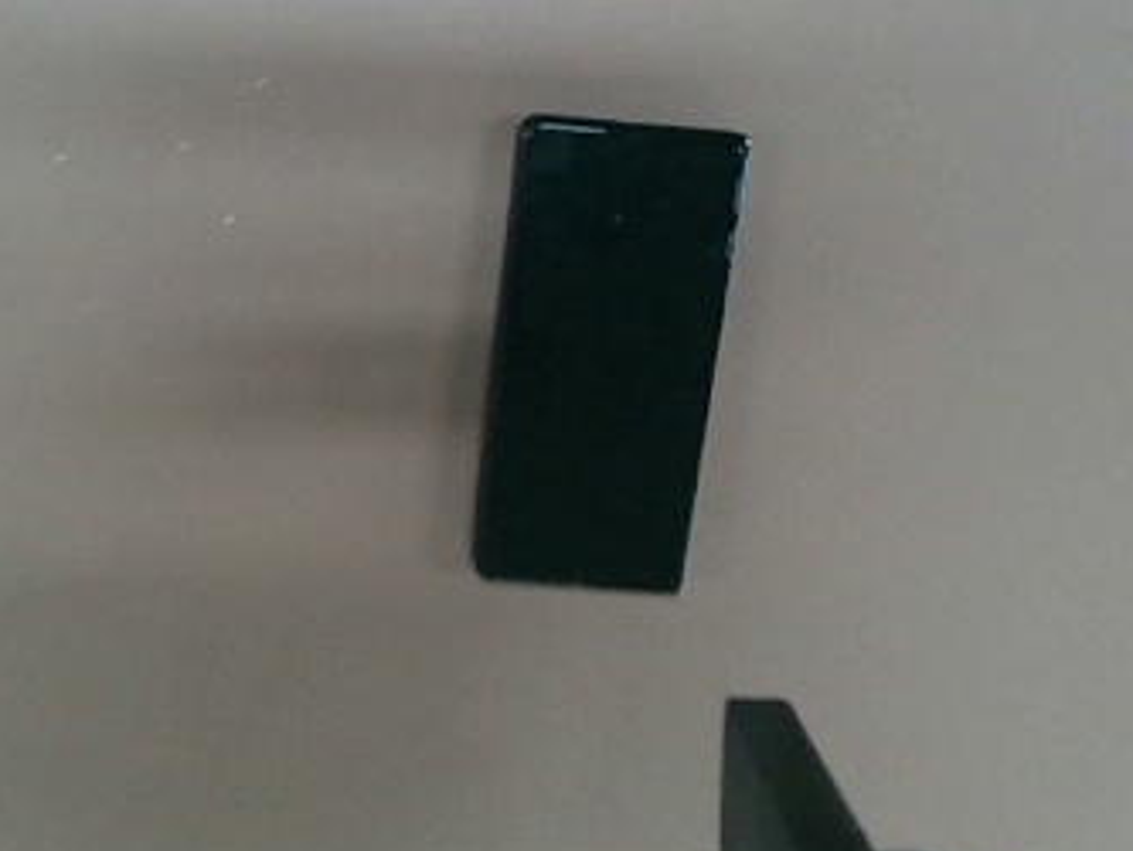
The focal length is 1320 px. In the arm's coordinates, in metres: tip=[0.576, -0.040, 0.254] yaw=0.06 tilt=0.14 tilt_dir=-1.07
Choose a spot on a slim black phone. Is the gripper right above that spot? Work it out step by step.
Slim black phone: at (624, 209)
Where the gripper would land: (341, 241)
Error right in the picture ≈ 0.088 m
Error up in the picture ≈ 0.010 m
Picture right, in the arm's axes = (cos(yaw), sin(yaw)) = (cos(0.06), sin(0.06)) = (0.998, 0.060)
Picture up, in the arm's axes = (-sin(yaw), cos(yaw)) = (-0.060, 0.998)
Move = error right * picture right + error up * picture up = 0.088 * (0.998, 0.060) + 0.010 * (-0.060, 0.998) = (0.087, 0.015) m
New position = tip + move = (0.576, -0.040) + (0.087, 0.015) = (0.663, -0.025) m
Length of the move = sqrt(0.087^2 + 0.015^2) = 0.088 m
Lined up (within 0.02 m)? 0.088 >= 0.02, so no
